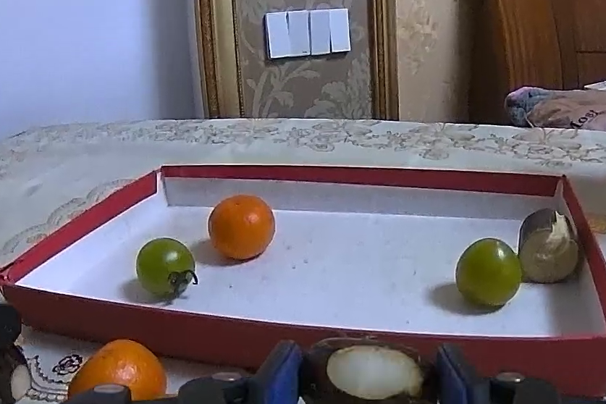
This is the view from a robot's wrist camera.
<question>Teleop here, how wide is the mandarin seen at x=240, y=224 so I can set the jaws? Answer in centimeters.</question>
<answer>4.2 centimeters.</answer>
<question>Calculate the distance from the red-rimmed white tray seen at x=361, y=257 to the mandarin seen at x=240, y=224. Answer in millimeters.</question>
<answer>76 millimeters.</answer>
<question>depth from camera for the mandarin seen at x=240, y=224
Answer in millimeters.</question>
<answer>321 millimeters.</answer>
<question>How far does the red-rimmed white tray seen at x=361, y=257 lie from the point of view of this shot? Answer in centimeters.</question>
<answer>33.0 centimeters.</answer>
